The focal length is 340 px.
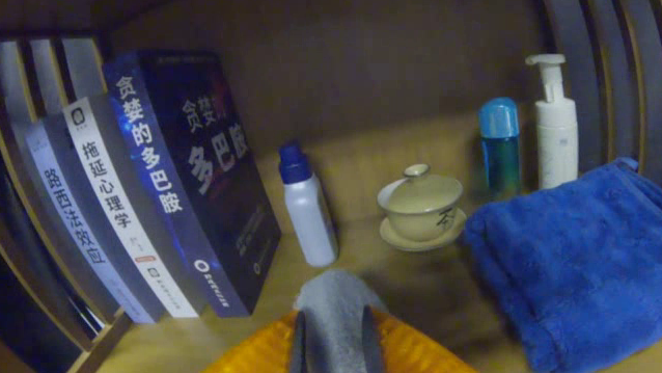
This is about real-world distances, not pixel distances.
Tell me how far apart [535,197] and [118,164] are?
0.35 meters

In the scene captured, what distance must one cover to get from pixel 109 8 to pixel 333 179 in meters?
0.36

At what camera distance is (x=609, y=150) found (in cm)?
25.6

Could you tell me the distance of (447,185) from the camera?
0.31 m

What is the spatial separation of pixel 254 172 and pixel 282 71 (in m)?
0.14

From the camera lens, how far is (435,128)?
1.230ft

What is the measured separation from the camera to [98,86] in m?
0.33

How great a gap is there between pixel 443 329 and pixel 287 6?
0.39 m

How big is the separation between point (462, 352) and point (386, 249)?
0.16 m

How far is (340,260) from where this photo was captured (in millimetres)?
346

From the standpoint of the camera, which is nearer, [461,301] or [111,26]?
[461,301]

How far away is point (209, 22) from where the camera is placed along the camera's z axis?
33.5 cm

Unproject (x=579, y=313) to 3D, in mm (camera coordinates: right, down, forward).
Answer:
(139, 81, 139)

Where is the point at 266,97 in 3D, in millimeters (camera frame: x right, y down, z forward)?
(-74, -116, 370)

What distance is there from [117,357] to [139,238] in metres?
0.15

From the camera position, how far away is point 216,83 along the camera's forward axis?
331 mm

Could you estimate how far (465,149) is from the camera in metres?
0.38

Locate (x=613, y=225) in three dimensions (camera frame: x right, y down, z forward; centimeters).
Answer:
(21.3, 3.4, 18.8)

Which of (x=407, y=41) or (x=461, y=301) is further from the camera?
(x=407, y=41)

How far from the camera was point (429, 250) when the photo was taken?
32.3 centimetres
